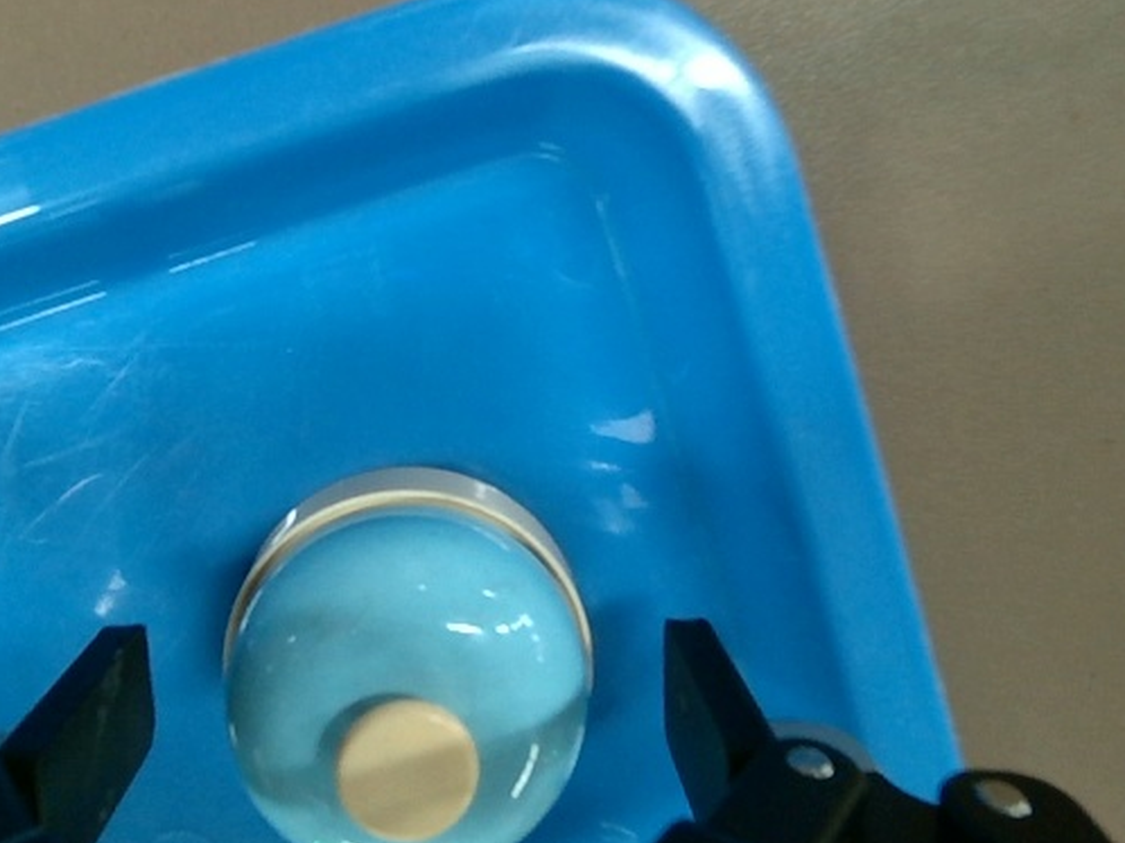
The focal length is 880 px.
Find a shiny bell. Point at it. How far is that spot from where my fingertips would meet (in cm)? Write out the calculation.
Where the fingertips would meet: at (406, 638), depth: about 16.4 cm
Shiny bell: at (410, 663), depth: about 12.5 cm
Ahead = object depth - fingertip depth = 12.5 - 16.4 = -3.9 cm
Right of the fingertips: about 0.3 cm
Down from the fingertips: about -1.1 cm
Distance = sqrt(ahead^2 + right^2 + down^2) = sqrt((-3.9)^2 + 0.3^2 + (-1.1)^2) = 4.1 cm
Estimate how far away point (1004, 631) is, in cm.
16.6
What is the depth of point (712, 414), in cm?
14.5
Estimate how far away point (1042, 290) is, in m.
0.159
